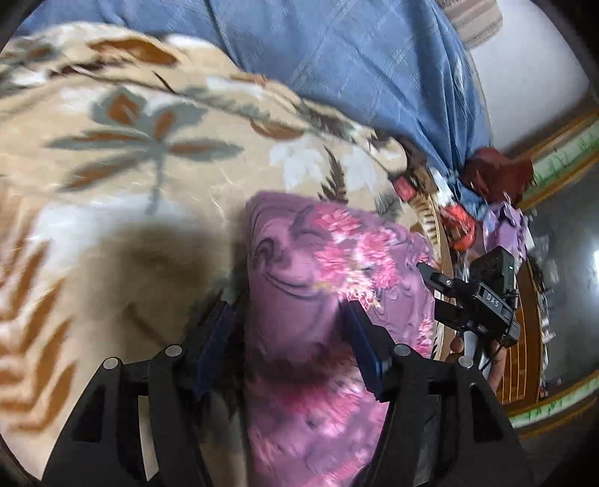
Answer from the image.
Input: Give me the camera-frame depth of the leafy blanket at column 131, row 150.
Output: 13.2cm
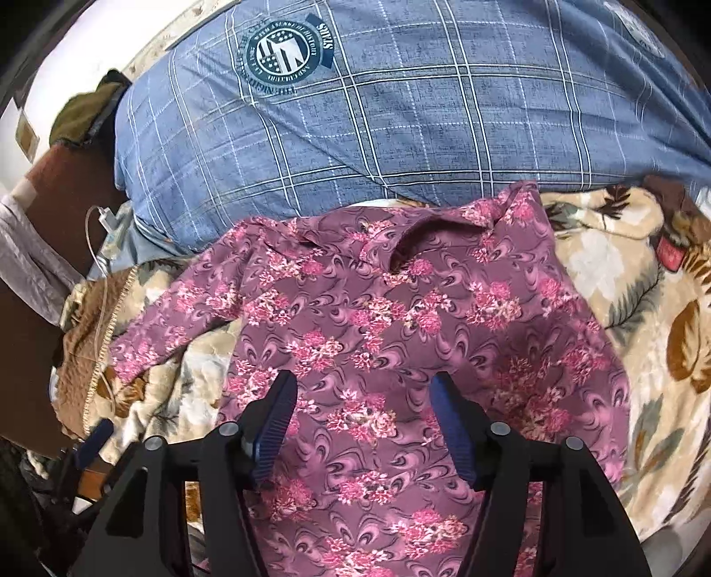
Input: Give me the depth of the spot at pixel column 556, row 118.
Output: 22.7cm
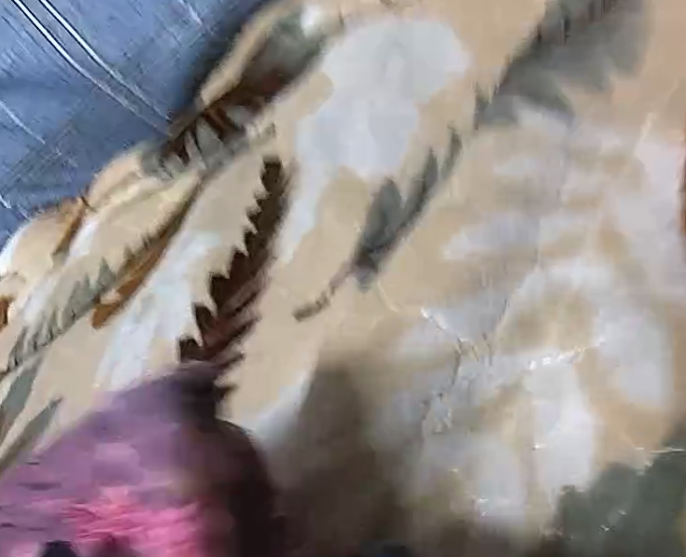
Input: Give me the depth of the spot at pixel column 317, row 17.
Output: 27.4cm
